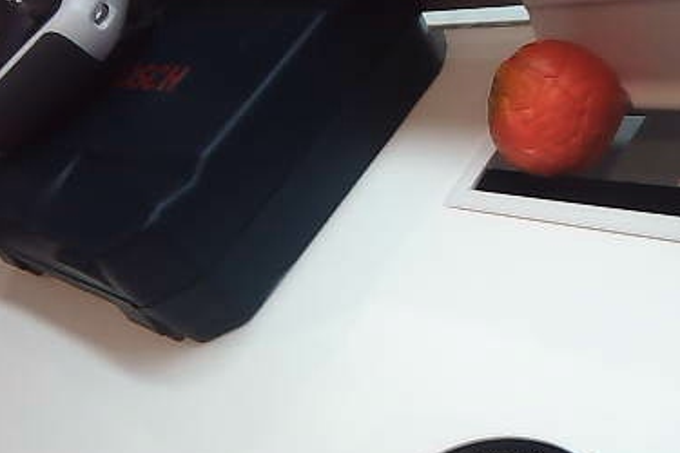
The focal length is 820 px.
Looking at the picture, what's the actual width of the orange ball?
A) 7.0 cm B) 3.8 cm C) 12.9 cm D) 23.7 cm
A) 7.0 cm
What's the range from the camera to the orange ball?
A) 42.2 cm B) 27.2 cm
A) 42.2 cm
